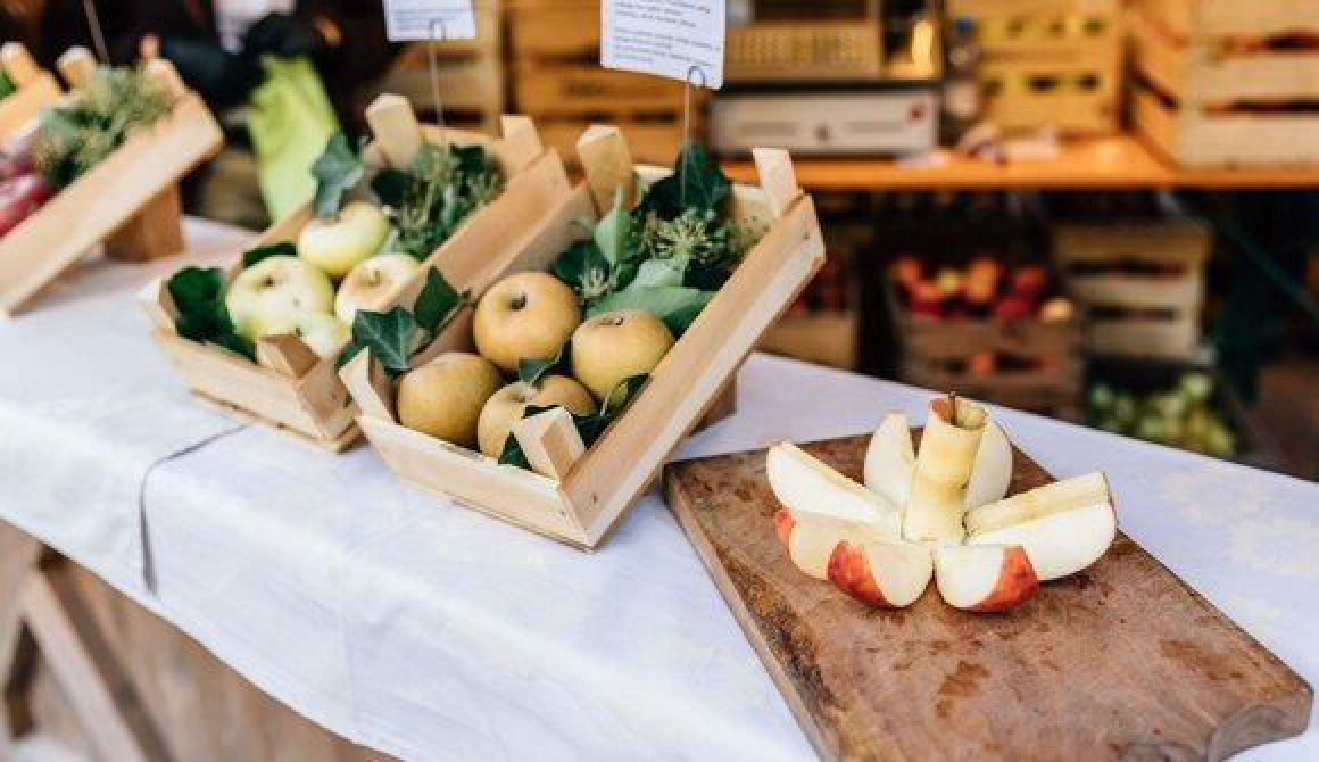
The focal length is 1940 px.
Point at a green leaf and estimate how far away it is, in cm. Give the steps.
Position in the image: (658, 303)
Edges: (592, 303), (708, 303)
Apparent size = 708 - 592 = 116 px
True size: about 7.4 cm
Depth = focal length * true size / apparent size = 1940 * 7.4 / 116 = 123.8 cm
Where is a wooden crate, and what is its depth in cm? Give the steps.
Position in the image: (653, 410)
Edges: (444, 497), (808, 196)
Apparent size = sqrt((808 - 444)^2 + (497 - 196)^2) = 472 px
True size: about 29.6 cm
Depth = focal length * true size / apparent size = 1940 * 29.6 / 472 = 121.7 cm
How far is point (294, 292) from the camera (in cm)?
136.4
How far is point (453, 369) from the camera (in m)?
1.231
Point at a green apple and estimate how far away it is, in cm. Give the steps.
Position in the image: (521, 401)
Edges: (476, 431), (581, 385)
Apparent size = sqrt((581 - 476)^2 + (431 - 385)^2) = 115 px
True size: about 7.1 cm
Depth = focal length * true size / apparent size = 1940 * 7.1 / 115 = 119.8 cm
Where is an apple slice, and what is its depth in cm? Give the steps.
Position in the image: (1051, 524)
Edges: (972, 531), (1115, 519)
Apparent size = sqrt((1115 - 972)^2 + (531 - 519)^2) = 144 px
True size: about 8.0 cm
Depth = focal length * true size / apparent size = 1940 * 8.0 / 144 = 107.8 cm
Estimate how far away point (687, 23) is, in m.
1.242
